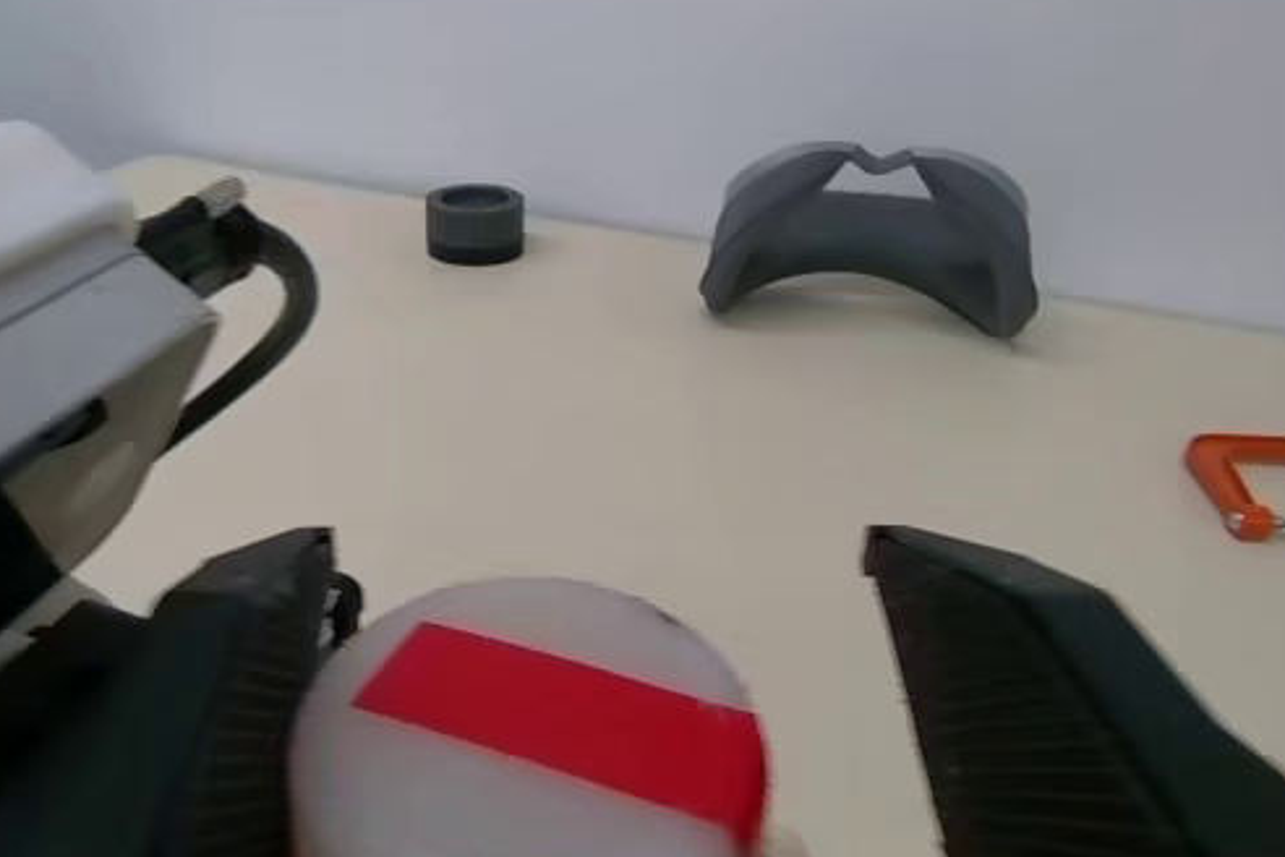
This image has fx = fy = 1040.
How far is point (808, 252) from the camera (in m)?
0.545
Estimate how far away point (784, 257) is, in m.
0.545
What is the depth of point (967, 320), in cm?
54.2
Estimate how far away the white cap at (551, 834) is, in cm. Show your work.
Physical span ≈ 3.5 cm
Edge pixels: (299, 834), (756, 834)
Apparent span = 756 - 299 = 457 px
Distance from the camera = focal length × physical span / apparent span = 1040 × 3.5 / 457 = 8.0 cm
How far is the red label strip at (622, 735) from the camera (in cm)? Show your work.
Physical span ≈ 3.3 cm
Edge pixels: (396, 650), (763, 788)
Apparent span = √((763 - 396)² + (788 - 650)²) = 392 px
Distance from the camera = focal length × physical span / apparent span = 1040 × 3.3 / 392 = 8.8 cm
